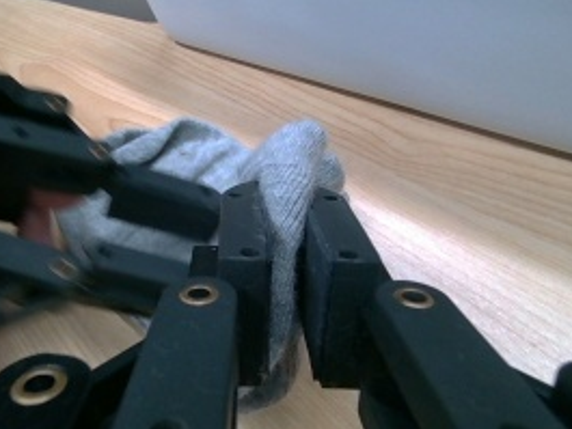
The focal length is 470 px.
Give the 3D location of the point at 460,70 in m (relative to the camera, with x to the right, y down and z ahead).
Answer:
(0.059, -0.050, 0.166)

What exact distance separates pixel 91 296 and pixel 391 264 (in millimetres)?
94

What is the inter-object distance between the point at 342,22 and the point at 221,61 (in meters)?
0.10

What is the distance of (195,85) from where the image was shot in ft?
0.81

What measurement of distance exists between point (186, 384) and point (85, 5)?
0.38 meters

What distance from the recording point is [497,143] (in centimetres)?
18.0

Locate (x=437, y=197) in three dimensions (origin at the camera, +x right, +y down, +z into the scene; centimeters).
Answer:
(5.3, -0.6, 17.1)

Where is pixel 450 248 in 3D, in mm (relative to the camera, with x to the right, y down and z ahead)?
(53, 11, 157)

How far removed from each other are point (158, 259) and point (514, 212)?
11.6cm

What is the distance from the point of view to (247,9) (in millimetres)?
211

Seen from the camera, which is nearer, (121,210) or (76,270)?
(76,270)

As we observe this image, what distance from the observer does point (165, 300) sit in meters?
0.07

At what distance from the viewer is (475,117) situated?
17.8 cm

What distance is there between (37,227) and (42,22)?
0.900ft

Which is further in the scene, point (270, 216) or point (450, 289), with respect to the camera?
point (450, 289)

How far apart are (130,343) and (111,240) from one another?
0.120 feet

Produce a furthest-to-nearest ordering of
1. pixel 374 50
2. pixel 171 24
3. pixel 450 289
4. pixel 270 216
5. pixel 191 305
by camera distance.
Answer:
pixel 171 24
pixel 374 50
pixel 450 289
pixel 270 216
pixel 191 305

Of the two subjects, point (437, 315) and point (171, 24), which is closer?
point (437, 315)

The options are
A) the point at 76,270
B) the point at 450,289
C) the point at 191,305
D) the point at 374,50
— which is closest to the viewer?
the point at 191,305

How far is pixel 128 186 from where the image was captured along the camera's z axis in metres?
0.14

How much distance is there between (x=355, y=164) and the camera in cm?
18.9

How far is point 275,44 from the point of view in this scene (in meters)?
0.22

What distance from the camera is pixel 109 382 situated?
6.1cm
